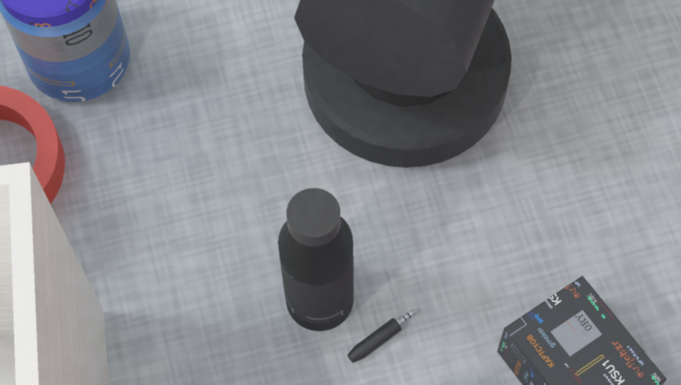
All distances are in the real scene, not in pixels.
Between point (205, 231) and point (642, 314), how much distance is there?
28.8 cm

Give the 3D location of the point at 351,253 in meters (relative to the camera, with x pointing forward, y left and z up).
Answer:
(0.793, -0.006, -0.035)

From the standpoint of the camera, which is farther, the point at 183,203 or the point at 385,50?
the point at 183,203

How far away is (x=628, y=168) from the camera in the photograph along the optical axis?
0.918 meters

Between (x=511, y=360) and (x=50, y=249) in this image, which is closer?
(x=50, y=249)

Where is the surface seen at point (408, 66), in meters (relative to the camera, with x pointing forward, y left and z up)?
(0.812, -0.040, 0.075)

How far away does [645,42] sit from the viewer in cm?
95.9

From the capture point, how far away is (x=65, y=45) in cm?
87.1

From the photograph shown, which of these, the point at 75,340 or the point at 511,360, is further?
the point at 511,360

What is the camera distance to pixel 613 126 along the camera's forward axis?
93.2 cm

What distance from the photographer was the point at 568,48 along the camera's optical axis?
95.8cm

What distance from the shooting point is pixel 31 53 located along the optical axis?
2.907ft

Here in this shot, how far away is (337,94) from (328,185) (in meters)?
0.062

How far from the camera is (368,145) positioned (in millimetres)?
898

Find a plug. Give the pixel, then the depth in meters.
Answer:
(377, 338), 0.861 meters

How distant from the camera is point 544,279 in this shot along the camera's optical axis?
0.886 meters

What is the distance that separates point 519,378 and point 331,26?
0.249 metres

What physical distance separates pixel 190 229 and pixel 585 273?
10.21 inches
